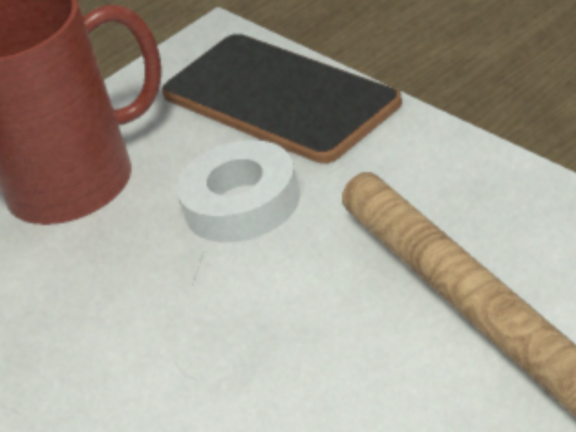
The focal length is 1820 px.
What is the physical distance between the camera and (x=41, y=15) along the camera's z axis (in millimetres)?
1034

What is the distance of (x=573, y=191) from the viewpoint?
3.154 ft

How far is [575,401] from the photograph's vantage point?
0.819 meters

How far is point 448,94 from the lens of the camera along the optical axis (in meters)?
2.586

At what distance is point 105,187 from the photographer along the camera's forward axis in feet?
3.391
